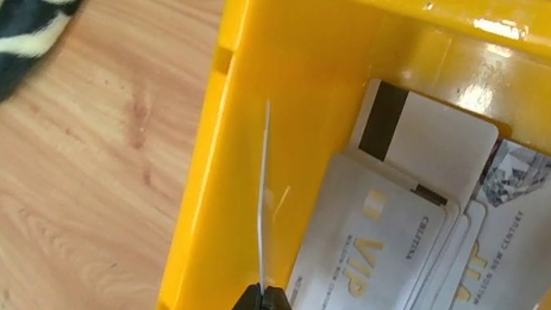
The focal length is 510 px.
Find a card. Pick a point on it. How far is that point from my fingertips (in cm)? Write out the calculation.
Where the fingertips would meet: at (266, 300), depth ≈ 14.9 cm
Card: at (374, 229), depth ≈ 20.2 cm
Ahead = object depth − fingertip depth = 20.2 − 14.9 = 5.3 cm
Right of the fingertips ≈ 4.0 cm
Down from the fingertips ≈ -2.1 cm
Straight-line distance = √(ahead² + right² + down²) = √(5.3² + 4.0² + (-2.1)²) = 7.0 cm
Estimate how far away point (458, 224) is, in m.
0.18
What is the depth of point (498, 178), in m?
0.18
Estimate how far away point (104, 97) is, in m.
0.30
